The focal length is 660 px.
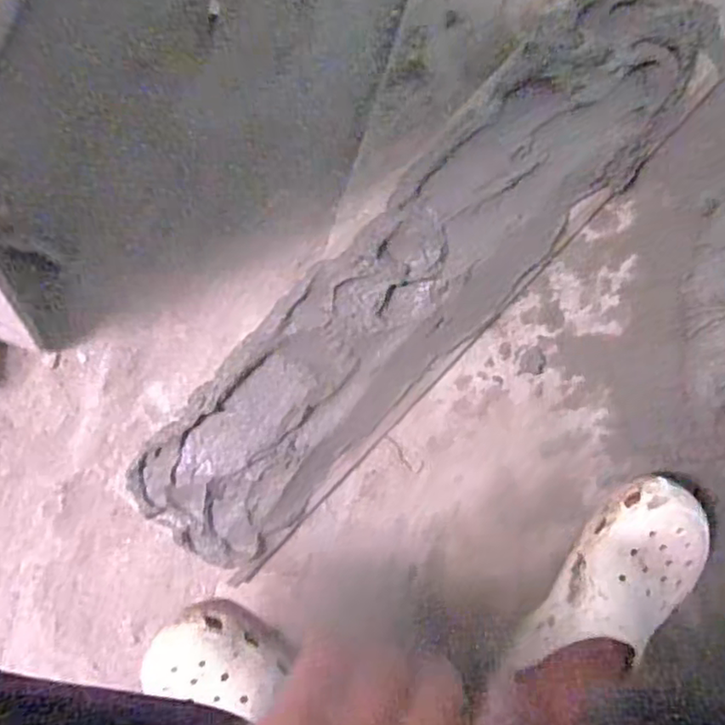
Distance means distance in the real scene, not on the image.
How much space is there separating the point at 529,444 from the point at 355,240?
232 mm

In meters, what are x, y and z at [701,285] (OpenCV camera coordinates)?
(0.292, -0.065, 0.538)

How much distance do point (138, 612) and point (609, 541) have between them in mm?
412

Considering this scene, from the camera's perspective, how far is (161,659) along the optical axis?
21.53 inches

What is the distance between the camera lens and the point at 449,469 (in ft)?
1.879

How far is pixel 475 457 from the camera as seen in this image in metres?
0.571

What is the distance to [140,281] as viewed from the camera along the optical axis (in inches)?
22.38

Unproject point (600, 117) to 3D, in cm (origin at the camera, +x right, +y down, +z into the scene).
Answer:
(19.5, -19.6, 52.4)

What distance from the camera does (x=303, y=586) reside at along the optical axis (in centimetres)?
58.2

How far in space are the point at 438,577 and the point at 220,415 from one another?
0.241m

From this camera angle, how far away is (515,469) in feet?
1.881

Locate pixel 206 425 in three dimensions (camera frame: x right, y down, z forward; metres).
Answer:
(-0.122, 0.053, 0.544)

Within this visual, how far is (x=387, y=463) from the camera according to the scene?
567 millimetres

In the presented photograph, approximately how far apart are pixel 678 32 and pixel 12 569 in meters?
0.710

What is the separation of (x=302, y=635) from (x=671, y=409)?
0.386 m

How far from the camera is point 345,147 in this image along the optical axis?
1.789 feet

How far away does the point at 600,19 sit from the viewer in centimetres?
52.8

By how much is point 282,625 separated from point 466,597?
0.166 metres
